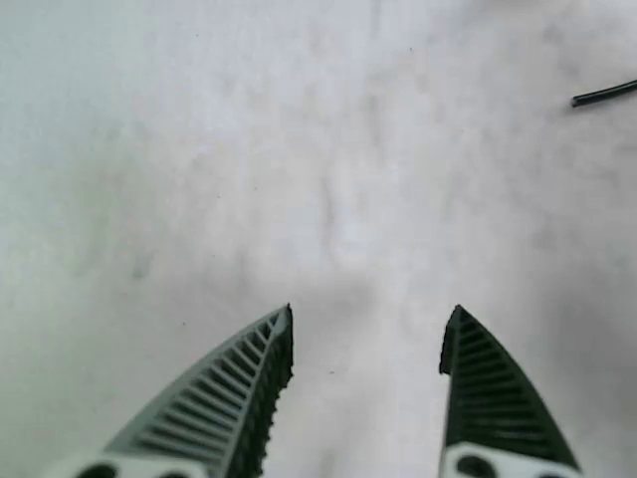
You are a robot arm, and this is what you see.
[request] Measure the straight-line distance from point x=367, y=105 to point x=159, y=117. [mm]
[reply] Close to 85 millimeters.
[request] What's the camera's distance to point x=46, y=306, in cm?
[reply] 17.8 centimeters.
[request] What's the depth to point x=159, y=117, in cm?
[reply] The camera is 18.5 centimeters from point x=159, y=117.
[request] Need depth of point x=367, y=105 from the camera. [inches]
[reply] Approximately 6.7 inches.
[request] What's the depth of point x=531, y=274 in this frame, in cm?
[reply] Maybe 15.1 centimeters.
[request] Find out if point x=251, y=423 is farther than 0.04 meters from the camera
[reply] yes
